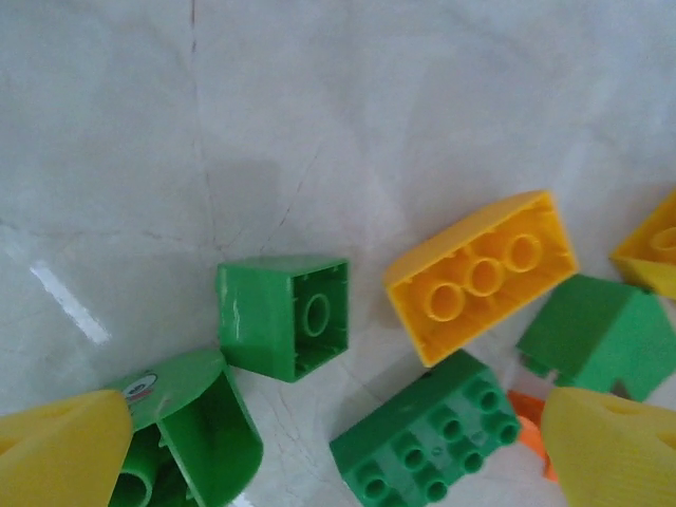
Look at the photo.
[request] True or false: from the camera, it is false that the green lego at (433,435) is left of the green brick at (602,333)? Answer in JSON.
[reply] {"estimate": "false"}
[request] If the box drawn around the yellow lego at (451,287) is expanded until it covers the green brick at (602,333) too, which vertical edge of the box stays where it was, the right or left one? Answer in JSON.
[reply] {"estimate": "left"}
[request] Taking the top-left corner as the origin, which would have the minimum y pixel coordinate, the green lego at (433,435) or the green brick at (602,333)? Answer in JSON.
[reply] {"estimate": "the green brick"}
[request] In pixel coordinates with the origin at the top-left and y increasing downward, which has the larger y value: the green lego at (433,435) or the yellow lego at (451,287)? Answer in JSON.
[reply] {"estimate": "the green lego"}
